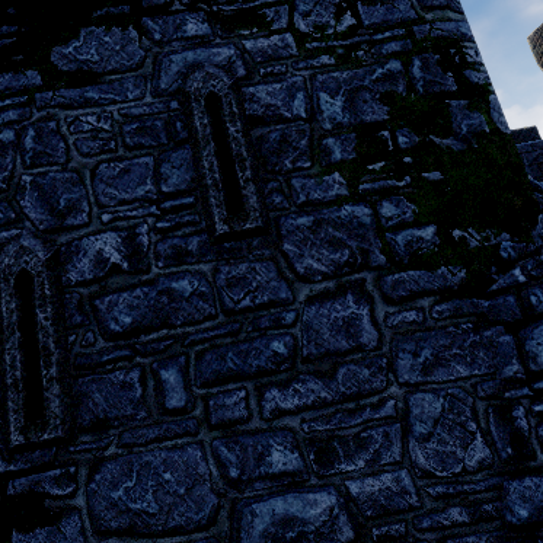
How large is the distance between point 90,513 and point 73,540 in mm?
271

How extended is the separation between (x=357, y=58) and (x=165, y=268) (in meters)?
3.40

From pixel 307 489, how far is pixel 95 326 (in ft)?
8.62

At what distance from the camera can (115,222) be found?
4998 mm

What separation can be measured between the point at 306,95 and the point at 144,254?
2.65m

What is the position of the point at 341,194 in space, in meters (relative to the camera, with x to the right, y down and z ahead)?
(0.76, -0.89, 5.25)

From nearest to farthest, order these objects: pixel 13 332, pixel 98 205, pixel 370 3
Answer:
1. pixel 13 332
2. pixel 98 205
3. pixel 370 3

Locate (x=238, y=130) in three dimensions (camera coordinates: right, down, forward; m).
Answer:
(-0.39, -1.63, 5.13)

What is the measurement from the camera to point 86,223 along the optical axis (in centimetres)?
497

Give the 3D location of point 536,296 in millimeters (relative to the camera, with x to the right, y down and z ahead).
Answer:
(2691, 204, 5176)

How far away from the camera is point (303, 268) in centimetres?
511

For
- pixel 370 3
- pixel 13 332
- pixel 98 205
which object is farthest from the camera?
pixel 370 3

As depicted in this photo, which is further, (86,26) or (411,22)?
(411,22)

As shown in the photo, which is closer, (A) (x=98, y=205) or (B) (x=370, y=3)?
(A) (x=98, y=205)

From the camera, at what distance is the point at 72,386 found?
187 inches

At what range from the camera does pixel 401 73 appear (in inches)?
217

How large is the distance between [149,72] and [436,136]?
11.4 ft

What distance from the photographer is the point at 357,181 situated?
5.29 m

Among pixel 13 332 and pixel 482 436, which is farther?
pixel 482 436

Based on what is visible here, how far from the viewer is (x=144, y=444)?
4.76 metres

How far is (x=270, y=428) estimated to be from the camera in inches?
193

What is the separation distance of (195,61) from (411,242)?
328 cm

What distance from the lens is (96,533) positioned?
4.64m
